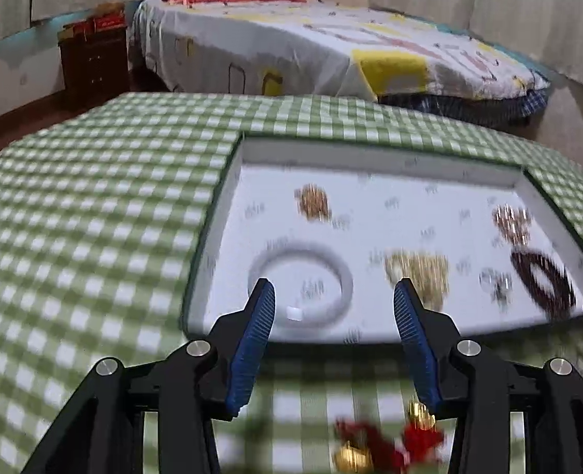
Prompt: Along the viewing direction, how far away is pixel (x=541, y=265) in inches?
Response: around 8.9 in

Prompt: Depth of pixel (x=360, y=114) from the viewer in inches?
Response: around 18.0 in

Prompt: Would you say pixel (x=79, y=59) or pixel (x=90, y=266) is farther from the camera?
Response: pixel (x=79, y=59)

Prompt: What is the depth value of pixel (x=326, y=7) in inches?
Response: around 62.8 in

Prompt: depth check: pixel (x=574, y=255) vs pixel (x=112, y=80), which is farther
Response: pixel (x=112, y=80)

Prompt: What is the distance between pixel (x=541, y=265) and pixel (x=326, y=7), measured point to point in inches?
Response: around 78.3 in

